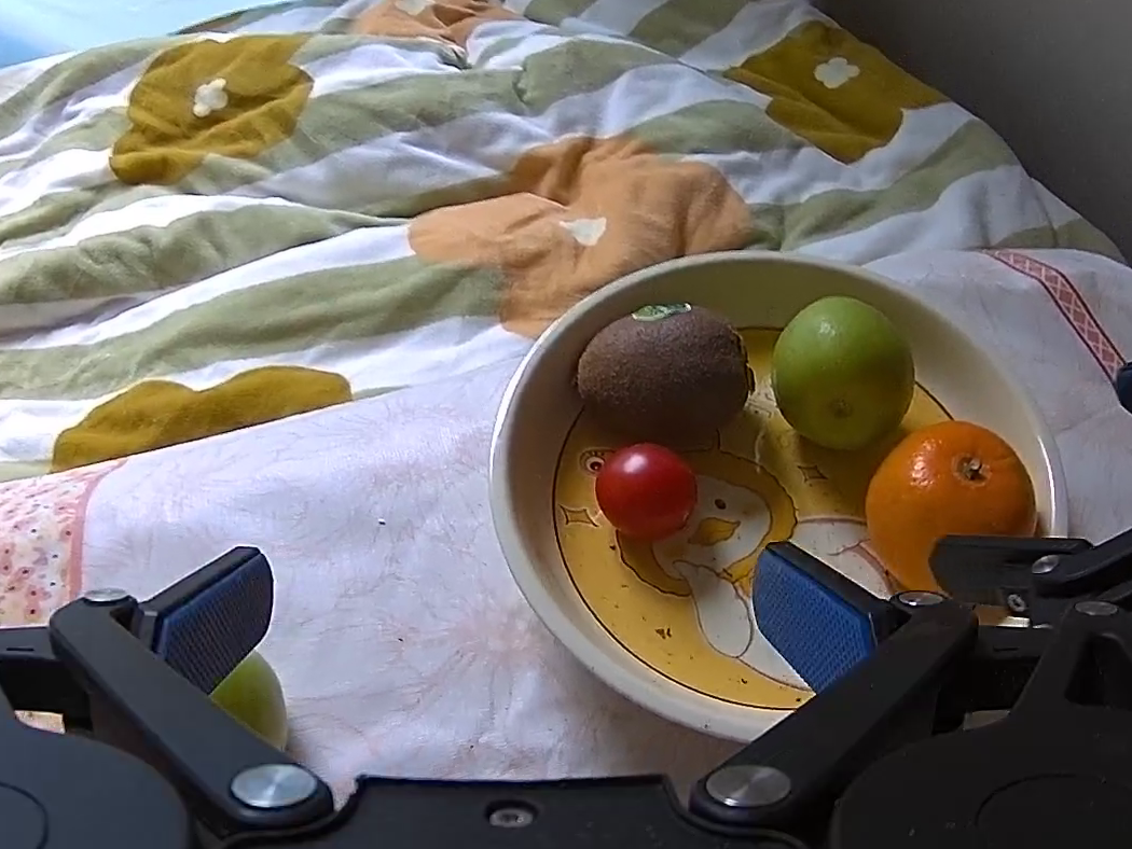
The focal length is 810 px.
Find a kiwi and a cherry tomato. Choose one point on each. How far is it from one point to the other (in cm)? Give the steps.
Kiwi: pixel (664, 376), depth ≈ 27.2 cm
Cherry tomato: pixel (646, 488), depth ≈ 25.3 cm
Offset across the image ≈ 3.7 cm
Depth offset = 27.2 - 25.3 = 1.9 cm
Distance = √(offset across the image² + depth offset²) = √(3.7² + 1.9²) = 4.2 cm
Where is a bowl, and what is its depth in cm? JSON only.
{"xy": [659, 614], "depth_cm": 24.7}
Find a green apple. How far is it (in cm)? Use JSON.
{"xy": [844, 361], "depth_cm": 25.3}
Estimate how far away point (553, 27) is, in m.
0.927
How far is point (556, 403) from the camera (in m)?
0.292
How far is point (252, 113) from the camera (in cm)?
78.9
